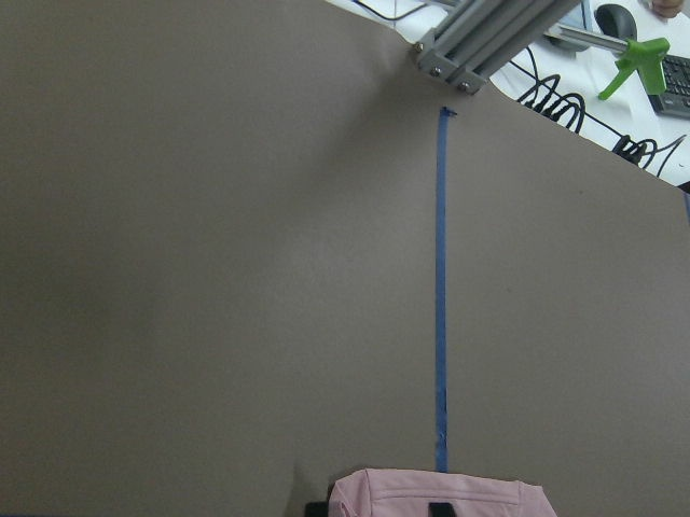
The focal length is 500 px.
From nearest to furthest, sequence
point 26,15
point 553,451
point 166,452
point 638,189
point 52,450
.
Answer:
point 52,450 < point 166,452 < point 26,15 < point 553,451 < point 638,189

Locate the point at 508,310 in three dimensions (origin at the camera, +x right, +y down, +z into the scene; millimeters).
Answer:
(135, 41, 416)

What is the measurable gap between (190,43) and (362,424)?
0.912ft

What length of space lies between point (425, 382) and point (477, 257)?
12.2cm

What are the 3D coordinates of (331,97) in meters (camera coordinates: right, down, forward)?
(-0.011, -0.127, 0.389)

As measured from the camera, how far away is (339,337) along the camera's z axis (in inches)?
12.89

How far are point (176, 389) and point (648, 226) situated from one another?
548mm

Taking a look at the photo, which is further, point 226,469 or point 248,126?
point 248,126

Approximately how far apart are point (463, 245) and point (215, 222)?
0.672 ft

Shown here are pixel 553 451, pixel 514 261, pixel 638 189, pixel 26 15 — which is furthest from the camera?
pixel 638 189

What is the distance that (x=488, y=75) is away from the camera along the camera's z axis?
17.72 inches

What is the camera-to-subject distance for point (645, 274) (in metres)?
0.54

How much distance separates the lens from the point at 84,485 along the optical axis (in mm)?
235

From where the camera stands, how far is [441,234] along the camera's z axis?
40.4 centimetres

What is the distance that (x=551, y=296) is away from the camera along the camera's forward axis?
1.472 feet

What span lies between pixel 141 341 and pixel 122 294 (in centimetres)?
2.8

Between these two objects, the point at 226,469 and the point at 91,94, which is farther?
the point at 91,94

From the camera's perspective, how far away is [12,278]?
0.809 ft

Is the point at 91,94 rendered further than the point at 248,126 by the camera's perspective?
No

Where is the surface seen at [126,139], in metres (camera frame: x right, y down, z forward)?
(-0.130, -0.072, 0.298)

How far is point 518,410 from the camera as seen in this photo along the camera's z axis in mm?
385

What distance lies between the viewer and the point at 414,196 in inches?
15.81

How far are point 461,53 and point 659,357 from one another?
14.20 inches
